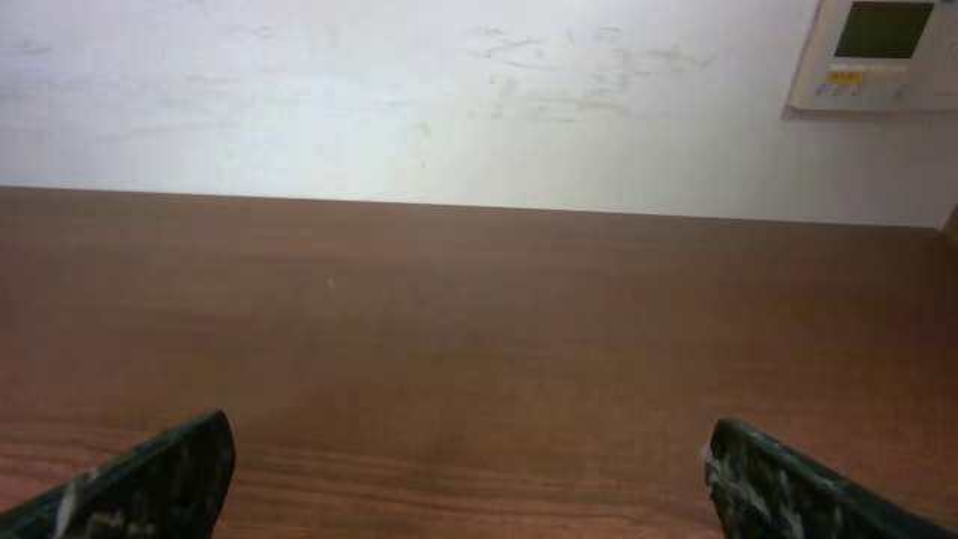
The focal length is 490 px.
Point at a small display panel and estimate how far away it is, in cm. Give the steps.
Pixel: (882, 53)
Opposite edges: (844, 28), (922, 31)
Size in the image = √((922 - 844)² + (31 - 28)²) = 78 px
True size ≈ 7.7 cm
Distance from the camera = focal length × true size / size in the image = 490 × 7.7 / 78 = 48.4 cm
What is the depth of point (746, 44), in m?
0.515
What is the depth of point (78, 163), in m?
0.622
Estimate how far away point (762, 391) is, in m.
0.351
